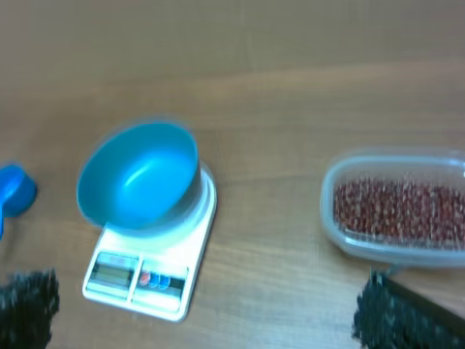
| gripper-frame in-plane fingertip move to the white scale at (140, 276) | Left 9.3 cm / down 21.5 cm. |
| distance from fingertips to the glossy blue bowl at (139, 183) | 38.8 cm. |
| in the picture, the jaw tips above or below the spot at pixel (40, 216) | Below. |
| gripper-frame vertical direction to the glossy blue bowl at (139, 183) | Down. |
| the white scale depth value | 40.0 cm. |
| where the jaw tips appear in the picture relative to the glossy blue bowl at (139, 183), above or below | Below. |
